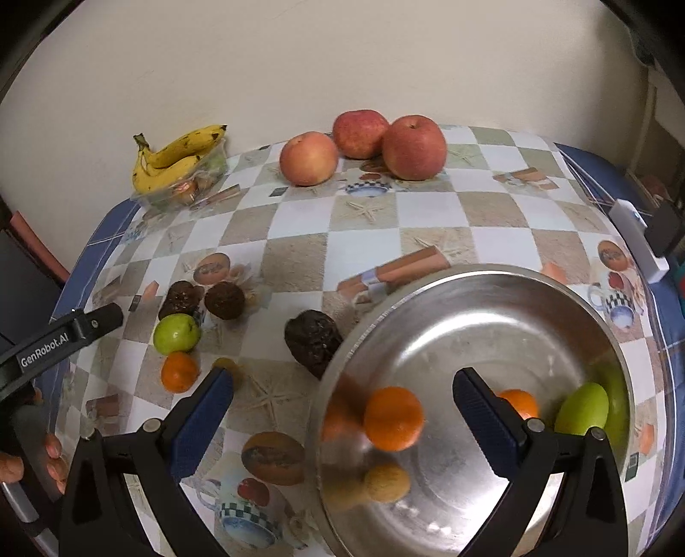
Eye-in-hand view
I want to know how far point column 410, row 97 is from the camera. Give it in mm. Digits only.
315
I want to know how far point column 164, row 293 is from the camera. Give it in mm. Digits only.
264
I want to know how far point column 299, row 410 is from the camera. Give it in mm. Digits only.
173
